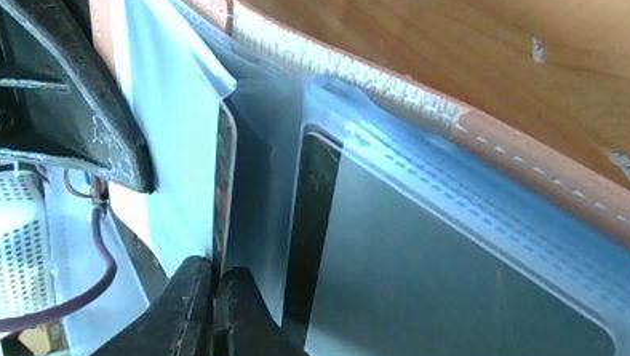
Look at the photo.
- 3D distance between the surface at (573, 21) and the surface at (290, 144) (centimeters): 5.3
- depth order the surface at (501, 77) vs the surface at (534, 170) - farther: surface at (501, 77)
- Euclidean distance the surface at (501, 77) to the surface at (248, 19) (centimeters): 5.3
- the surface at (248, 19) observed depth (centimeters): 12.0
